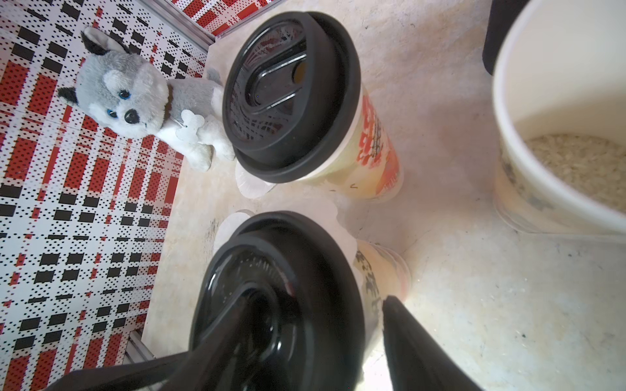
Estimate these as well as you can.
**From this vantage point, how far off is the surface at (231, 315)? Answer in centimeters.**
approximately 7.8 centimeters

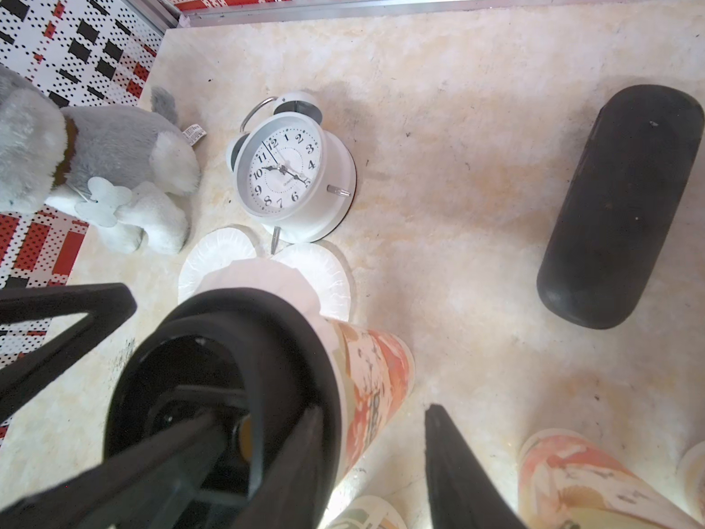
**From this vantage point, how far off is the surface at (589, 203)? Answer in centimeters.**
approximately 19.5 centimeters

